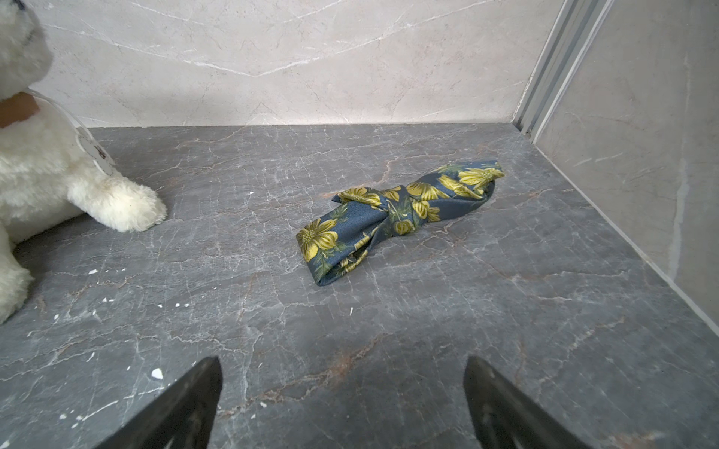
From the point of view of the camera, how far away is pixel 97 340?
0.180 m

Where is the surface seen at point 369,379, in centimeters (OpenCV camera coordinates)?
(1.4, 9.1, 16.0)

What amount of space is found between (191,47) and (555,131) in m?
0.547

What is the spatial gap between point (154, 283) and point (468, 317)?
0.828ft

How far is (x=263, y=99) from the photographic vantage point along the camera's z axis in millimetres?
408

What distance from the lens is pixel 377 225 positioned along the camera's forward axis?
0.701 feet

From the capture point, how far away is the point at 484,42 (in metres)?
0.360

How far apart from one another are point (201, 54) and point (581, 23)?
520 millimetres

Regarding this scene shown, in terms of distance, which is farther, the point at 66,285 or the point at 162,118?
the point at 162,118

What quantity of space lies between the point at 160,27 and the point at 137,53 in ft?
0.178

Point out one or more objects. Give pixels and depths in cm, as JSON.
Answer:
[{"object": "floral cloth", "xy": [397, 210], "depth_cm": 21.2}, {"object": "white plush dog", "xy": [47, 167], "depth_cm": 19.1}]

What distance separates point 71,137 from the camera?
20.2 cm

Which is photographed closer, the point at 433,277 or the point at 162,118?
the point at 433,277

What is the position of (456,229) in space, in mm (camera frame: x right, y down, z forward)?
(106, 4, 242)

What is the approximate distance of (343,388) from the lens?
157 millimetres

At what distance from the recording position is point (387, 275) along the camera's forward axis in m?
0.210

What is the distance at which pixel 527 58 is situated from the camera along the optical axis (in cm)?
37.4

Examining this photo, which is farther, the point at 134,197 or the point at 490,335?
the point at 134,197
